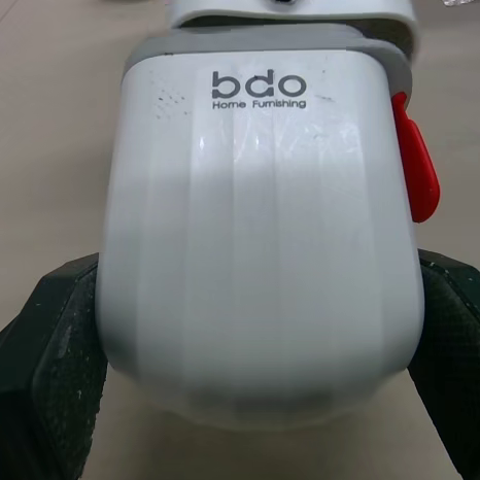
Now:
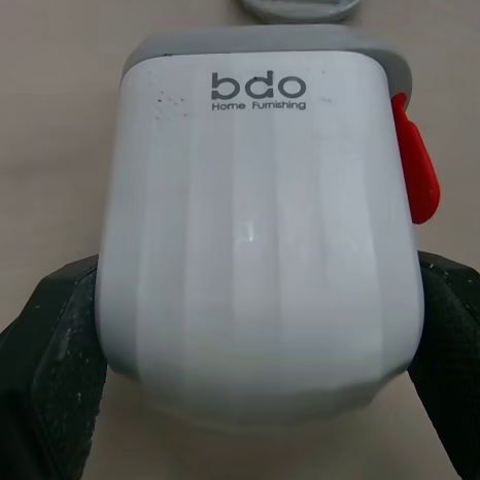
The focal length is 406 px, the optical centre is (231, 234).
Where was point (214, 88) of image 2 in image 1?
moved
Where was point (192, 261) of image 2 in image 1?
moved
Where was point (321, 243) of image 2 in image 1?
moved
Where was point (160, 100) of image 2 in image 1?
moved
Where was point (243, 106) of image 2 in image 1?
moved
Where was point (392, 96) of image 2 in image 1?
on the gripper
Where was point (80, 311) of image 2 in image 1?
on the gripper
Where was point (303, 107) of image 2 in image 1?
moved
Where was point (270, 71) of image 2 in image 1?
moved
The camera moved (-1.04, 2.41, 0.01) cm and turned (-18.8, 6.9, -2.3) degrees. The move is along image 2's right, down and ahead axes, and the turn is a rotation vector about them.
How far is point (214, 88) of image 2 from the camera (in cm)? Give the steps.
In image 1: it moved, so can't triangulate
Depth: about 8.2 cm
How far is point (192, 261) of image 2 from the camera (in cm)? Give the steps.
In image 1: it moved, so can't triangulate
Depth: about 6.7 cm
